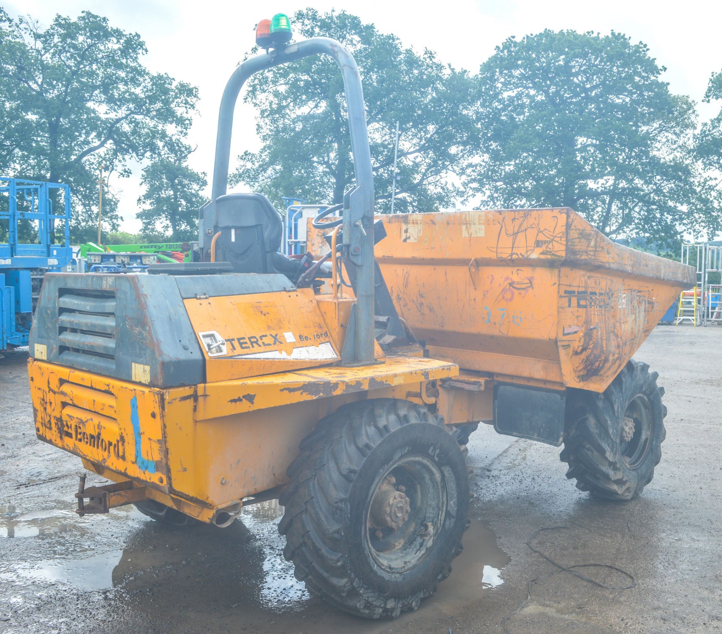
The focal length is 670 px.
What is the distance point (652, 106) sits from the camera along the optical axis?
29688 millimetres

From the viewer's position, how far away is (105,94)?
30219 mm

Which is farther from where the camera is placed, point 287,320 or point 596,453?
point 596,453

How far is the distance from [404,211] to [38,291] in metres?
19.1

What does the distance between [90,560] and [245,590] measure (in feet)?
3.38

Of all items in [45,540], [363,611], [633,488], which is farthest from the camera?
[633,488]

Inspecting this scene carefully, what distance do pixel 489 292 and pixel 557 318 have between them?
0.51 metres

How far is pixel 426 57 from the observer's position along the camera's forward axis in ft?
109

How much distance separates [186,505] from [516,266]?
8.14 feet

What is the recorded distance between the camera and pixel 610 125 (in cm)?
2870

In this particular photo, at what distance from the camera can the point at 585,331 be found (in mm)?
4352

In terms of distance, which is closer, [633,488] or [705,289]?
[633,488]

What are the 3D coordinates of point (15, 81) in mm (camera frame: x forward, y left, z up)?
(28234, 14497, 9907)

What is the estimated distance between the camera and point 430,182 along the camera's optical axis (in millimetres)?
31797

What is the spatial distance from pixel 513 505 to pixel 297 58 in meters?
3.51

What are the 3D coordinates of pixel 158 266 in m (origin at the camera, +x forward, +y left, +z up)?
(3.31, 1.00, 0.25)

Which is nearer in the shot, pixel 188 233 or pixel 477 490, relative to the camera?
pixel 477 490

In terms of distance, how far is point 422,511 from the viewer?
366cm

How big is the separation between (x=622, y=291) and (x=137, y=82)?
1220 inches

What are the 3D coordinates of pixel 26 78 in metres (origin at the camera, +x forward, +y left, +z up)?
(28.52, 14.18, 10.10)

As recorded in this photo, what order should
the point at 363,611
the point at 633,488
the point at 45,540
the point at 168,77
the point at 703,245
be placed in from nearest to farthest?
1. the point at 363,611
2. the point at 45,540
3. the point at 633,488
4. the point at 703,245
5. the point at 168,77

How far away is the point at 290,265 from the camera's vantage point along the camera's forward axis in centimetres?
375

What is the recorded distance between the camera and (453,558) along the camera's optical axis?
12.5 feet
